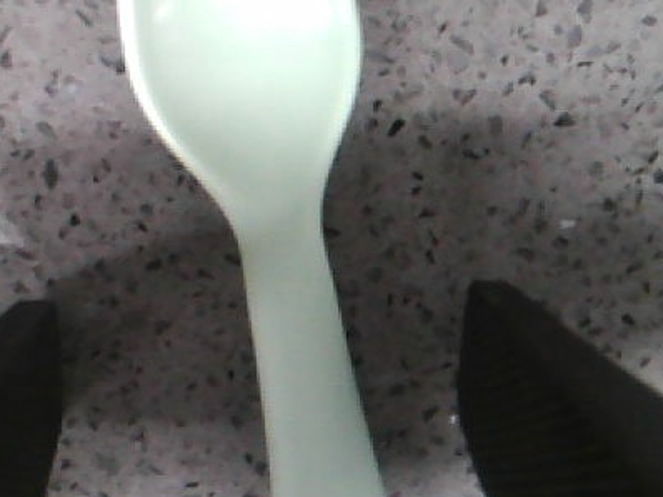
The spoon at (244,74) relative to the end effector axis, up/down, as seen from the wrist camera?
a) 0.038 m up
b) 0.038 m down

a) 0.038 m up

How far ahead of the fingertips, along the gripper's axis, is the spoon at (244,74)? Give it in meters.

0.012 m

